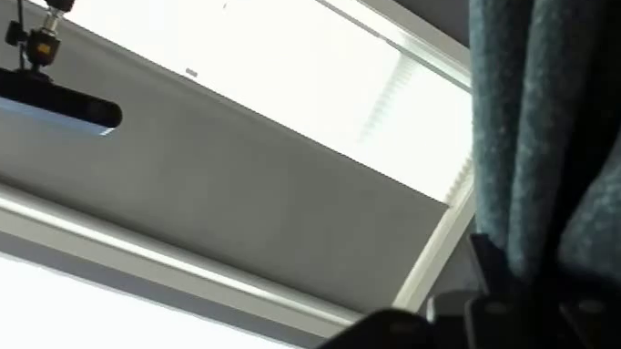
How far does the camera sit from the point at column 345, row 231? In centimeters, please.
263.0
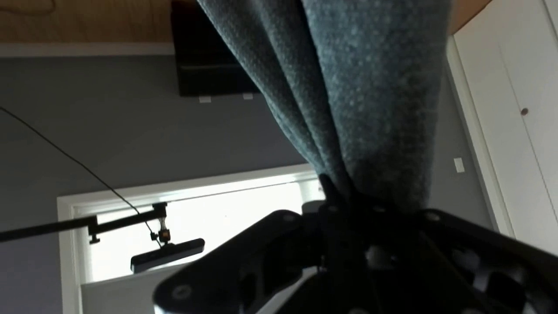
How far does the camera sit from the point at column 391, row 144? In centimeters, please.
11.7
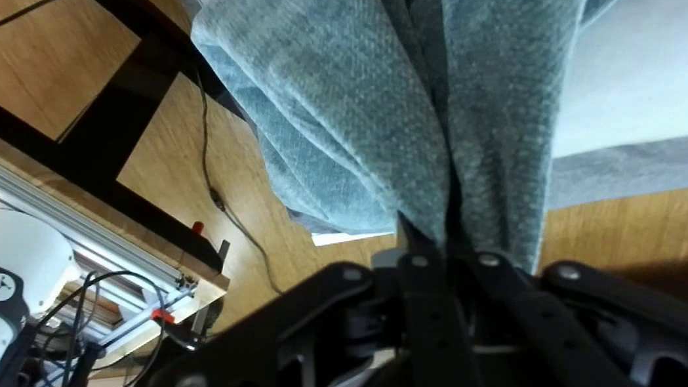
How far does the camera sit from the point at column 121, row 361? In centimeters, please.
101.0
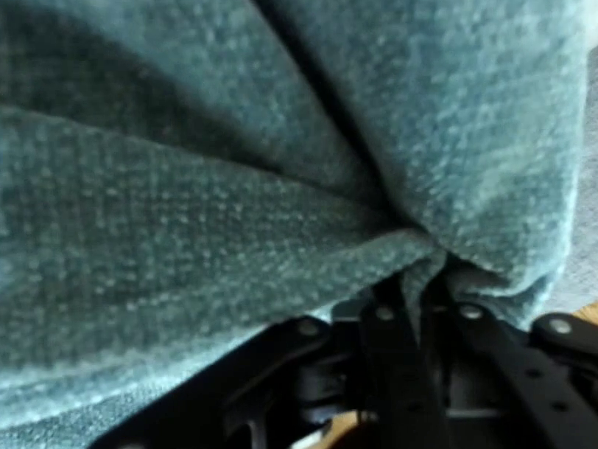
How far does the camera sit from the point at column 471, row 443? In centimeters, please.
8.9
